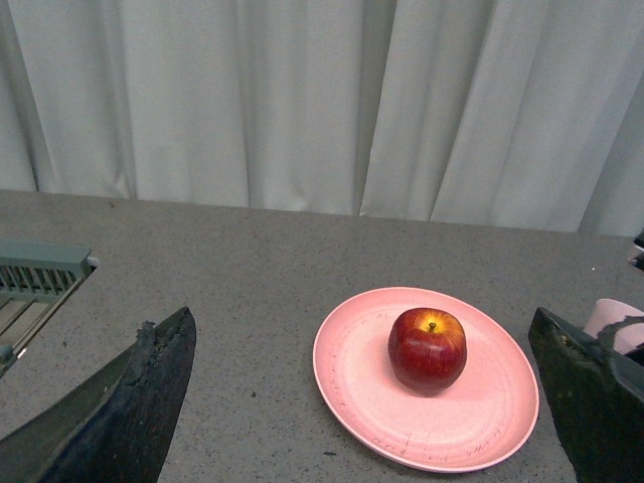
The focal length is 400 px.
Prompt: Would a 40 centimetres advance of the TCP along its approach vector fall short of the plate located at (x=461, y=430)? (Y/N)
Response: N

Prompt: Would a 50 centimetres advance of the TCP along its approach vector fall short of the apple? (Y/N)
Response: N

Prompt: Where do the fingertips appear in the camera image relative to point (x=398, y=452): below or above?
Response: above

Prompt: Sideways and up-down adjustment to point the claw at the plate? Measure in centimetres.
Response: right: 12 centimetres, down: 27 centimetres

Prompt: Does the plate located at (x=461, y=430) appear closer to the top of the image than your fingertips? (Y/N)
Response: N

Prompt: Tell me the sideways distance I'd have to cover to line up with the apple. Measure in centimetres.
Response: right: 9 centimetres

